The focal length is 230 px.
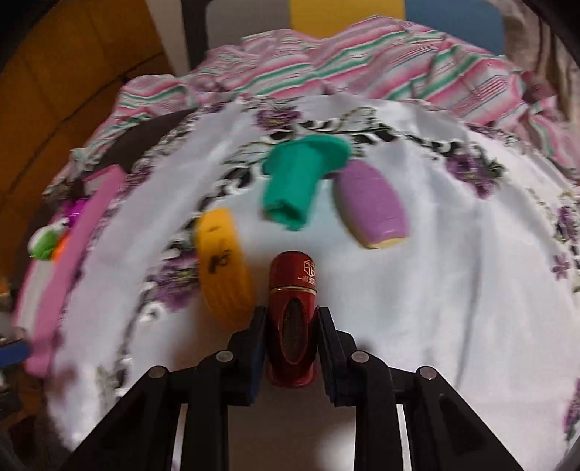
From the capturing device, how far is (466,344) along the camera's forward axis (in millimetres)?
99

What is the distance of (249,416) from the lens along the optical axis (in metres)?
0.10

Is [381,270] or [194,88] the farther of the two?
[194,88]

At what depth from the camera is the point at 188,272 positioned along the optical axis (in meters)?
0.15

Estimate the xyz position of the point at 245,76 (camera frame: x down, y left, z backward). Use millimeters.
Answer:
(-392, 108, -450)

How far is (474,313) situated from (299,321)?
4.68 inches

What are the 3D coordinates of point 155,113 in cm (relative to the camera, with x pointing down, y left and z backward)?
(-31.7, 33.7, -44.2)

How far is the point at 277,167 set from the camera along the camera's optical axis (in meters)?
0.15

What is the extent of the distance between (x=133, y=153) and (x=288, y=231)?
1.138 ft

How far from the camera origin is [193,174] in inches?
8.75

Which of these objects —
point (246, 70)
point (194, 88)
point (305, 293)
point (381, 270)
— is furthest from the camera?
point (194, 88)

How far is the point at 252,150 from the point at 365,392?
0.737ft

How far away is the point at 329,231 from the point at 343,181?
37 millimetres

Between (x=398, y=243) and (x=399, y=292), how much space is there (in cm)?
3.6

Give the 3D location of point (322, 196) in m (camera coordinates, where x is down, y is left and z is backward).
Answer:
(-0.031, -0.026, -0.177)

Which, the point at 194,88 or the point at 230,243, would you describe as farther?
the point at 194,88

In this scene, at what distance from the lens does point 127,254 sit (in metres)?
0.18

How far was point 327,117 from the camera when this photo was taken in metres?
0.24

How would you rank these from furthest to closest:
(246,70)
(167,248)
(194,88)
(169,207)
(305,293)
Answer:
(194,88), (246,70), (169,207), (167,248), (305,293)

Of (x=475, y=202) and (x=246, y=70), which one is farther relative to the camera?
(x=246, y=70)

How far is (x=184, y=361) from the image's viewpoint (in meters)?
0.12

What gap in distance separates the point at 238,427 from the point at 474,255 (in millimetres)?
197

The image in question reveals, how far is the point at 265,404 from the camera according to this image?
0.10 m
